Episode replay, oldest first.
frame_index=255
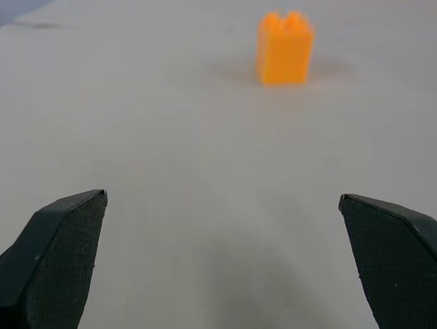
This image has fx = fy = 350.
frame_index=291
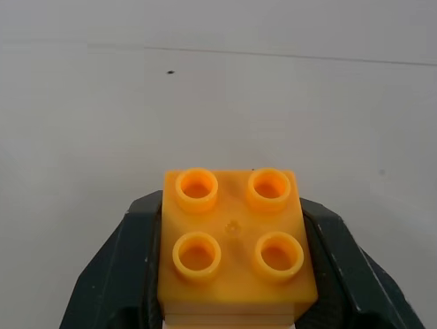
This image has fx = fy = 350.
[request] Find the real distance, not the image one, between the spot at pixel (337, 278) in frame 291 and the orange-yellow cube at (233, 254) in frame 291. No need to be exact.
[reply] 0.02 m
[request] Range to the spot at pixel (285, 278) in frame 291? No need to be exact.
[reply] 0.07 m
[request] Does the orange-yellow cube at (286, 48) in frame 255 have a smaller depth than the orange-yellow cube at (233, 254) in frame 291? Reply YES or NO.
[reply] NO
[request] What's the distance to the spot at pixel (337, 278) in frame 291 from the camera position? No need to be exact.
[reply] 0.06 m
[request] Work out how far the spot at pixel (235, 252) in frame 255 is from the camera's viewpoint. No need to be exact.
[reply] 0.14 m
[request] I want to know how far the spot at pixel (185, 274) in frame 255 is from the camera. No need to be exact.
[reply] 0.13 m
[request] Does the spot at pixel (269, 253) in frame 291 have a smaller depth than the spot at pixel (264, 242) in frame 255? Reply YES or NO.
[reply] YES
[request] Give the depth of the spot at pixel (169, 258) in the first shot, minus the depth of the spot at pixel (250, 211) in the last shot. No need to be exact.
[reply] 0.06 m
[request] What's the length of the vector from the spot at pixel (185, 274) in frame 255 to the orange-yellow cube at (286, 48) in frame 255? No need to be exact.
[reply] 0.18 m
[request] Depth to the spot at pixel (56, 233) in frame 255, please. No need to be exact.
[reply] 0.07 m
